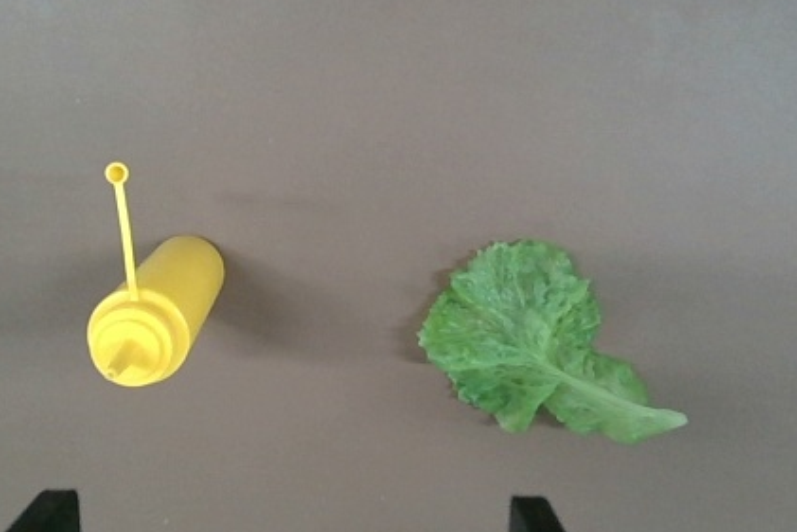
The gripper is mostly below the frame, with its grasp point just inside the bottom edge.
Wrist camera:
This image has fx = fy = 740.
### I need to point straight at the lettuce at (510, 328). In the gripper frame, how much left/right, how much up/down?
11.5 cm right, 2.7 cm down

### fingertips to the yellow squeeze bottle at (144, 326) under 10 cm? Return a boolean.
False

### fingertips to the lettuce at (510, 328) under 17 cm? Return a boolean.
False

